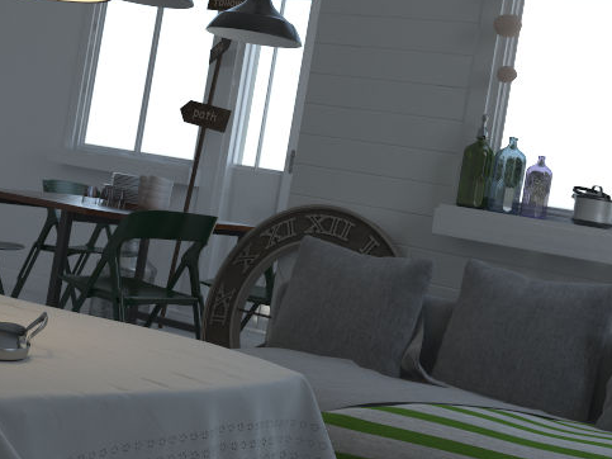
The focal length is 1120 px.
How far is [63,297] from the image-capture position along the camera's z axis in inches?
315

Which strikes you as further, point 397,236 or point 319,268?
point 397,236

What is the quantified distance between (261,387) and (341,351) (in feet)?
5.66

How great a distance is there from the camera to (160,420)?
2424 mm

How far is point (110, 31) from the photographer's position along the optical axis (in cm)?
935

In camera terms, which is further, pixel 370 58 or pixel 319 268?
pixel 370 58

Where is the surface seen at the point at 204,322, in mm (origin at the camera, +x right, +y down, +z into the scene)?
(-489, 449, 5480)

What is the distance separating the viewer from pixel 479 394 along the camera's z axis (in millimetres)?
4221

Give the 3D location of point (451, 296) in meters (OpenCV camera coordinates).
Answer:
(0.65, 0.29, 4.97)

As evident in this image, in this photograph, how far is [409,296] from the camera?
444cm

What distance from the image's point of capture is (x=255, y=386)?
2712 millimetres

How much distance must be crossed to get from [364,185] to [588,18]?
1.27 meters

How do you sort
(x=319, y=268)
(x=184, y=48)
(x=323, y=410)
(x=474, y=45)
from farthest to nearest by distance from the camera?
(x=184, y=48), (x=474, y=45), (x=319, y=268), (x=323, y=410)

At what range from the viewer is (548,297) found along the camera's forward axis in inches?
167

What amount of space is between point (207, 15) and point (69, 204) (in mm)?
3578

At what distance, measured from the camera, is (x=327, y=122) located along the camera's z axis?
17.6 feet

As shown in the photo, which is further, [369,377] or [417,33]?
[417,33]

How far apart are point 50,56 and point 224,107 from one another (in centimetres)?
195

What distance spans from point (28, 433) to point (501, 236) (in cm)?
290

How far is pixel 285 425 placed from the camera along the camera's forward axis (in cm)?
291

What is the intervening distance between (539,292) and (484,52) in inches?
48.1

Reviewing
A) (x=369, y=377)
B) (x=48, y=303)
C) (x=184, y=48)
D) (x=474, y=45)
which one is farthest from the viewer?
(x=184, y=48)

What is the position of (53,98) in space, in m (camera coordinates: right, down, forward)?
(-2.14, -1.11, 9.56)
